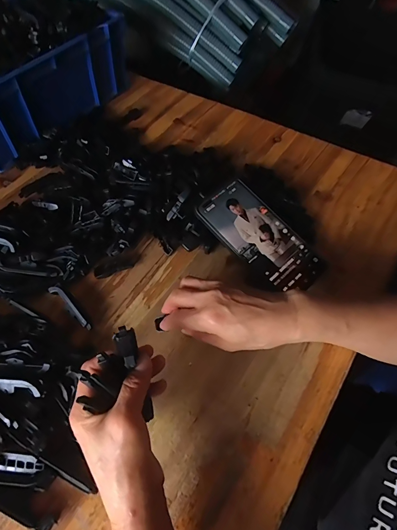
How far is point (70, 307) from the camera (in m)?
0.363
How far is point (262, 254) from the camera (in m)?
0.384
